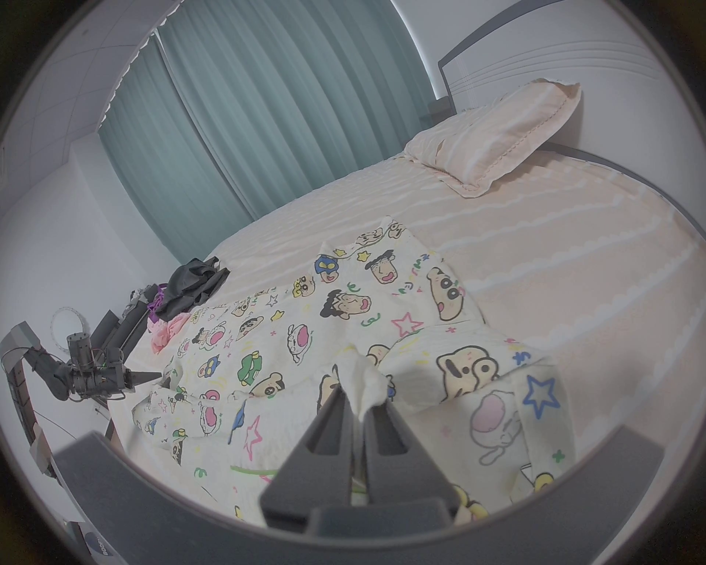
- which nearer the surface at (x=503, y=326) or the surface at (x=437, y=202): The surface at (x=503, y=326).
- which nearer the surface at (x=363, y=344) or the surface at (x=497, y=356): The surface at (x=497, y=356).
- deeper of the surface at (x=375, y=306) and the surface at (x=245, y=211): The surface at (x=245, y=211).
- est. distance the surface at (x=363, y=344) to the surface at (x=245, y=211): 186.5 cm.
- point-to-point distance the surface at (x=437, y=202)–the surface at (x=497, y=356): 31.1 cm.
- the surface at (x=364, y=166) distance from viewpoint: 130.3 cm.
